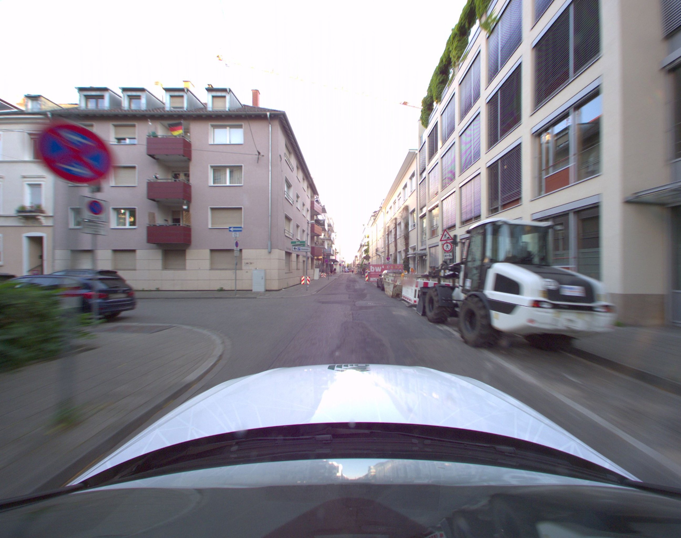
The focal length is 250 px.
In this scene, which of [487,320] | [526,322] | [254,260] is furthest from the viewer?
[254,260]

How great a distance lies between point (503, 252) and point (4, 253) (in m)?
28.6

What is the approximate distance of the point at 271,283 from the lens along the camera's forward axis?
16.9 metres

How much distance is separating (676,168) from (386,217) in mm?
41941

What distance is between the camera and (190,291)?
16.9 meters

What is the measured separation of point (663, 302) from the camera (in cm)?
642

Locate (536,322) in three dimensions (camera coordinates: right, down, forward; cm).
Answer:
(296, 84, 394)

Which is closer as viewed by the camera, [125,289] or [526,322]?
[526,322]

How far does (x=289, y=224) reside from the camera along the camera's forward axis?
20907 millimetres

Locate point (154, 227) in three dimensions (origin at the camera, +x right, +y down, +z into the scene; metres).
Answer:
(-12.02, -2.48, 16.04)

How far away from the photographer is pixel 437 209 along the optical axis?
67.0 feet

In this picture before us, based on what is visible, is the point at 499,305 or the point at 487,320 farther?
the point at 487,320

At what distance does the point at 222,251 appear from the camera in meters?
17.1

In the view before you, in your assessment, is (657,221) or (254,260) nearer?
(657,221)

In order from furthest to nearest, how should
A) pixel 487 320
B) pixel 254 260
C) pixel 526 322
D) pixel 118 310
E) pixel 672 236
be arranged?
pixel 254 260 > pixel 118 310 > pixel 672 236 > pixel 487 320 > pixel 526 322

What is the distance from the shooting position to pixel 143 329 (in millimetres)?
6657

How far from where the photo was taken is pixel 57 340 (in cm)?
433

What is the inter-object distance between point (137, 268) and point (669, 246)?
79.5 ft

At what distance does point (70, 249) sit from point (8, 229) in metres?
4.61

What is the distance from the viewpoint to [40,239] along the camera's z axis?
17.8 m

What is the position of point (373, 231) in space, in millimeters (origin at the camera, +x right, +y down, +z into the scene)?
(7852, -9919, 71568)

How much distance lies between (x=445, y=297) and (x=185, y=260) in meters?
17.0

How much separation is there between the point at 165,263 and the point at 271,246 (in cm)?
740
